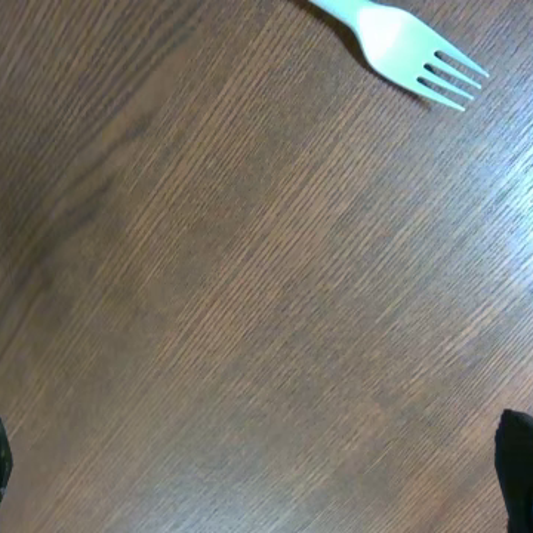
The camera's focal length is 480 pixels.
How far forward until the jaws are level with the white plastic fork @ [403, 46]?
15.2 cm along the approach axis.

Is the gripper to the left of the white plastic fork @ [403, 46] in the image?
Yes.

